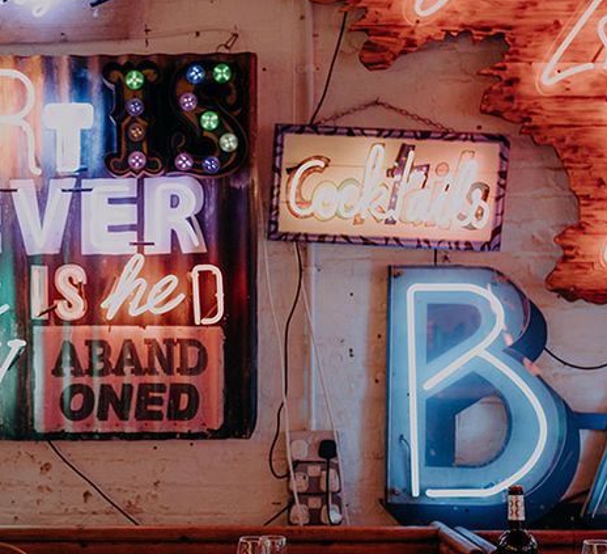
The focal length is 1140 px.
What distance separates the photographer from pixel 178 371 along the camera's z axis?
465cm

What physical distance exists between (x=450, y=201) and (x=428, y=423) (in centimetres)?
92

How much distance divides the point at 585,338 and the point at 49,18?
259cm

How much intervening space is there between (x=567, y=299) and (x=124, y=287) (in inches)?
71.7

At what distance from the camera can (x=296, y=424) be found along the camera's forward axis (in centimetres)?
472

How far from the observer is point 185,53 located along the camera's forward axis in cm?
477

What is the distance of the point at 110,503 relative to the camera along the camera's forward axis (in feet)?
15.4

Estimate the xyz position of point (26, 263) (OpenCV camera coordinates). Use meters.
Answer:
(-1.15, -0.05, 4.67)

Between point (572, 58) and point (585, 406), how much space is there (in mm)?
1425

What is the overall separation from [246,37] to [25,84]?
94 cm

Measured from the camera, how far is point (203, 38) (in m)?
4.79

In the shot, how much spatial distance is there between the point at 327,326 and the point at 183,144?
958 mm

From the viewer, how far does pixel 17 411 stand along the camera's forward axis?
464cm

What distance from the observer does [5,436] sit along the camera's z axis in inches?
183

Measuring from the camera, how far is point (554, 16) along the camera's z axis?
4.69 meters

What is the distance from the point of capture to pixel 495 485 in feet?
15.1

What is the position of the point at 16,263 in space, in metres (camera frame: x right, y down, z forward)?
(-1.19, -0.05, 4.67)

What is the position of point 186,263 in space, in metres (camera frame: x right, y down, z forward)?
(-0.48, -0.05, 4.67)
